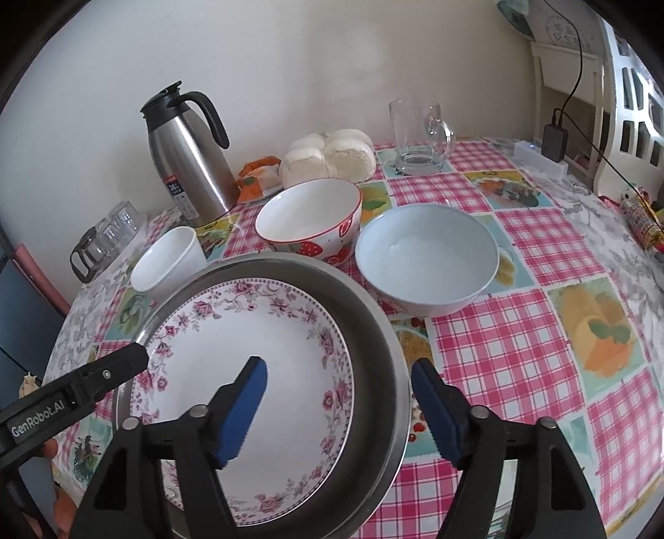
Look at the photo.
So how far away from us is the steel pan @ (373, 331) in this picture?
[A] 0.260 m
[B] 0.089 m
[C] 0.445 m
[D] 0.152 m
[D] 0.152 m
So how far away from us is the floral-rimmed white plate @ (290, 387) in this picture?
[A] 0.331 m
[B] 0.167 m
[B] 0.167 m
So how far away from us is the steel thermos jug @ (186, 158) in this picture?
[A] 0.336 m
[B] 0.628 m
[A] 0.336 m
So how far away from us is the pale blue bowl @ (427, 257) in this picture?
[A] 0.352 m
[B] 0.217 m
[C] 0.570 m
[B] 0.217 m
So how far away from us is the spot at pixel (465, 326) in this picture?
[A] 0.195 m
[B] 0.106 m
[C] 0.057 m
[A] 0.195 m
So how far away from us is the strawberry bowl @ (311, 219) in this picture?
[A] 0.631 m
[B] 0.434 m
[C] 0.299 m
[C] 0.299 m
